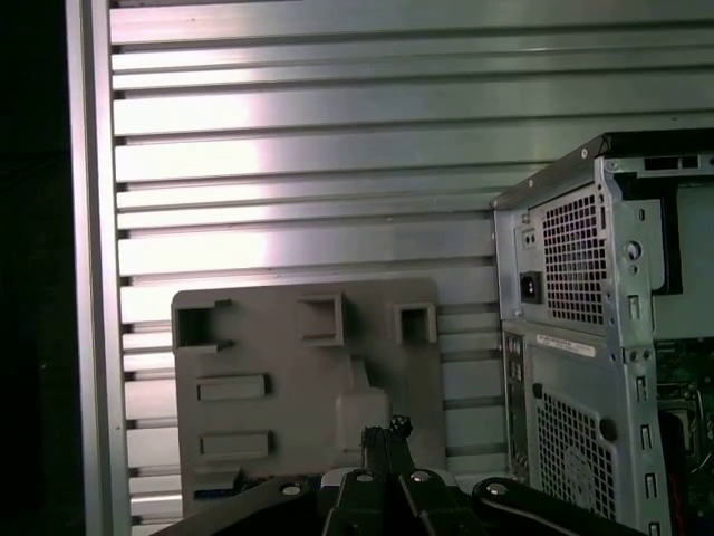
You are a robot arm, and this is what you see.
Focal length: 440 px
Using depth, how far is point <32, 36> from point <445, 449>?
146.3 centimetres.
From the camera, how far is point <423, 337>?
35.4 centimetres.
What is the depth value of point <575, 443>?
25.3 centimetres.
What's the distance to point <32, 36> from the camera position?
116.9 centimetres.
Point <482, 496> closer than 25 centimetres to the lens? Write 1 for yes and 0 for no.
1
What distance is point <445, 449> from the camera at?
36.4 centimetres.
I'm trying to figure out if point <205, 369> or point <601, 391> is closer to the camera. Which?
Point <601, 391>.
